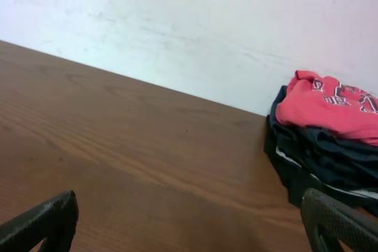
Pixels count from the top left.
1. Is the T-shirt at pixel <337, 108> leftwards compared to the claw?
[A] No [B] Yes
[A]
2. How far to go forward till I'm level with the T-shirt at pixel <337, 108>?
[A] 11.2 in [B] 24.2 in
[A]
